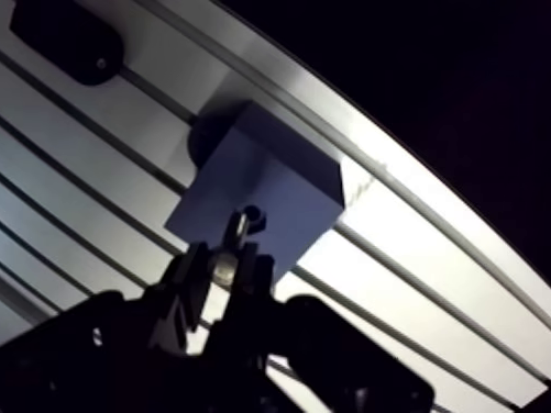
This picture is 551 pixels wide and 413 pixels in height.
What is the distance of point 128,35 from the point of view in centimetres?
26.1

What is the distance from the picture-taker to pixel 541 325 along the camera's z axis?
12.91 inches

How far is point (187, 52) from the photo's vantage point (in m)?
0.263

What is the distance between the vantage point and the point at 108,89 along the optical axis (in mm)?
278

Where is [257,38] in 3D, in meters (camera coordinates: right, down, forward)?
(-0.012, -0.107, 0.254)

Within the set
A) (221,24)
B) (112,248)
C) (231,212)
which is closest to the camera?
(231,212)

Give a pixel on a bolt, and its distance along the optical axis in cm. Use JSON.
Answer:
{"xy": [233, 235], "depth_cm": 19.1}

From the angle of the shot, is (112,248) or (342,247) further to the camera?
(112,248)

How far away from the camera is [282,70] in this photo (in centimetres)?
26.2

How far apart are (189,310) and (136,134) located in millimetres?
188

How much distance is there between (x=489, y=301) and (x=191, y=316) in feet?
0.917

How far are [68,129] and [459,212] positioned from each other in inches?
11.89

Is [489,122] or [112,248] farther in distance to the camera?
[489,122]

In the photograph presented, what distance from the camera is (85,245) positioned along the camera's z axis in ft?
1.122

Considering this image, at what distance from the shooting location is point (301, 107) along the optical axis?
27.7cm

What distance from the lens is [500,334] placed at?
334 mm

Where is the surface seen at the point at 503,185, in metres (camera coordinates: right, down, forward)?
(0.632, -0.063, 1.051)

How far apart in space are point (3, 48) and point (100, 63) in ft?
0.341
